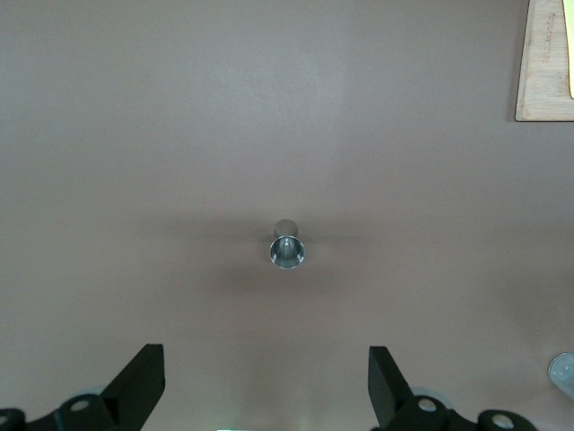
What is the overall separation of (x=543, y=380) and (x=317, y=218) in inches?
22.18

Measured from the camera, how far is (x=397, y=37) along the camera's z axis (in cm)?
52.4

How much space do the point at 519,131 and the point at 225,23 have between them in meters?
0.497

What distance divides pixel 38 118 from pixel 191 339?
1.438ft

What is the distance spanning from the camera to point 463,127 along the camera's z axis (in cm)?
56.0

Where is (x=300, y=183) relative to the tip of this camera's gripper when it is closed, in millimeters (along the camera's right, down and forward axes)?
(27, -120, 406)

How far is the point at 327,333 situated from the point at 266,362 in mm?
126

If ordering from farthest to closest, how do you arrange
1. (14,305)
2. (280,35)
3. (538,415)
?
(538,415) → (14,305) → (280,35)

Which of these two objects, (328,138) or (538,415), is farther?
(538,415)

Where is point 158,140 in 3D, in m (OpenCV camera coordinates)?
(-0.207, -0.124, 0.545)

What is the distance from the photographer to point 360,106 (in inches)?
21.48

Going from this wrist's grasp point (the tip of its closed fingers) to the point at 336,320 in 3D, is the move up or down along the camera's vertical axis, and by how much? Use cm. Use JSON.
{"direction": "down", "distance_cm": 12.1}

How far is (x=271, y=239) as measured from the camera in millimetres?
590

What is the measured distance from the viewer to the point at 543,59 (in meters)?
0.524

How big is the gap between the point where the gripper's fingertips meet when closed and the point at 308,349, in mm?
513

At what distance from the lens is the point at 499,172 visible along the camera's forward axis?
0.580 meters

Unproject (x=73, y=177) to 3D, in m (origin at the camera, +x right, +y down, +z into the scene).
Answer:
(-0.346, -0.067, 0.552)

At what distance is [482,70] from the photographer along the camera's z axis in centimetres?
54.0

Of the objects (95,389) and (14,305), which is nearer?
(14,305)

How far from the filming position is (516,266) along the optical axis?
0.621 metres

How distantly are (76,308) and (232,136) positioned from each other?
0.407 m

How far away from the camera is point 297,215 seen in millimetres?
583

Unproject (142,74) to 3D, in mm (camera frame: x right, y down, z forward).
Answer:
(-223, -219, 521)

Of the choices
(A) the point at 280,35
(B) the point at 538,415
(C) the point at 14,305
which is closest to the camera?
(A) the point at 280,35

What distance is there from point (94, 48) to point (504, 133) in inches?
25.70

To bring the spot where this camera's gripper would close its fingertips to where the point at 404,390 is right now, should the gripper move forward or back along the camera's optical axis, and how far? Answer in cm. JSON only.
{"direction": "back", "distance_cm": 5.1}

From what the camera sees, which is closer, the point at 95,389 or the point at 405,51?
the point at 405,51
